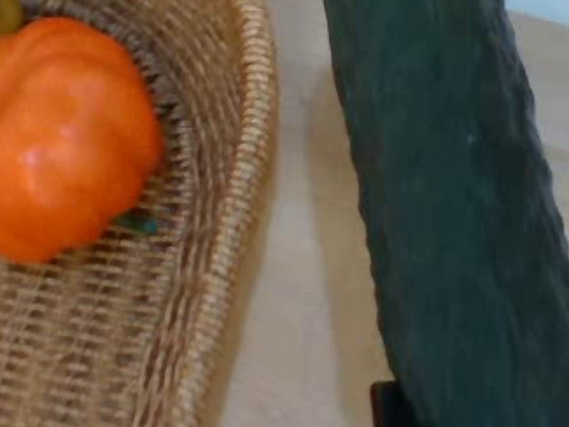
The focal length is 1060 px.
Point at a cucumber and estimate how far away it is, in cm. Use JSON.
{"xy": [484, 338], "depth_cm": 16.0}
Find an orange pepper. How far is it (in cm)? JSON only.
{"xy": [44, 142], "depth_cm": 32.8}
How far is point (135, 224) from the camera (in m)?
0.38
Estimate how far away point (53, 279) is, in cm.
38.9
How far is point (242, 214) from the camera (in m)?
0.30
